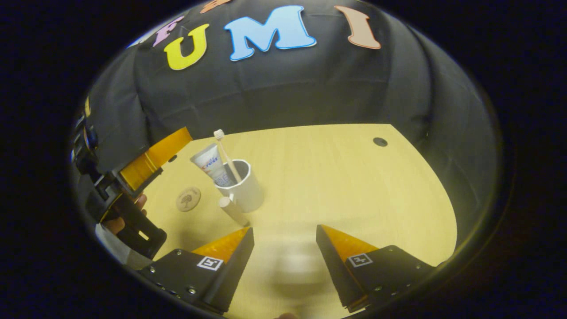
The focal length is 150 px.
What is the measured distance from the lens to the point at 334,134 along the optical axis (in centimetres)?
48.1

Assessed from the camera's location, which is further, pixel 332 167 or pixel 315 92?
pixel 315 92

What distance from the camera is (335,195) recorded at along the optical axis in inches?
11.44

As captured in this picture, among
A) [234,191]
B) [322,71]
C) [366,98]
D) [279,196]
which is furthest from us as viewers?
[366,98]

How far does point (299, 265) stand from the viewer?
183 mm

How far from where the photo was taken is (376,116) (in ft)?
1.663

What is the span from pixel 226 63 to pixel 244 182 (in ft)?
1.853

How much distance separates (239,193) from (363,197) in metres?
0.257

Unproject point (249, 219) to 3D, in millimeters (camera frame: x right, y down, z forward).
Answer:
(-73, 135, 273)

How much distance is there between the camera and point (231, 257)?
0.079 meters

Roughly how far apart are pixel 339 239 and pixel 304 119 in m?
0.550

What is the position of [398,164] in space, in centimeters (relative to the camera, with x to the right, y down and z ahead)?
(33.7, 0.4, 31.6)

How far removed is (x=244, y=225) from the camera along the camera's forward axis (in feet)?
0.857

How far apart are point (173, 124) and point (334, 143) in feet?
2.806

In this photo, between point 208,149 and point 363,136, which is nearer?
point 208,149

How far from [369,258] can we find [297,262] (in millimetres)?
181

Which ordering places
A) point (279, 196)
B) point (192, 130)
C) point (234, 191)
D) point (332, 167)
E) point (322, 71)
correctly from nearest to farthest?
point (234, 191) < point (279, 196) < point (332, 167) < point (322, 71) < point (192, 130)

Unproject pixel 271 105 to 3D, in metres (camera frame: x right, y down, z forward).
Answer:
(-0.052, -0.274, 0.542)

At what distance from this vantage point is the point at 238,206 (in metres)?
0.262

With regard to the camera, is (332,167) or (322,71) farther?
(322,71)

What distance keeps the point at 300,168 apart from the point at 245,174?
148mm

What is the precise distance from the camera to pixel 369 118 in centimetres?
52.2

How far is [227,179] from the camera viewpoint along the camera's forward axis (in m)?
0.238
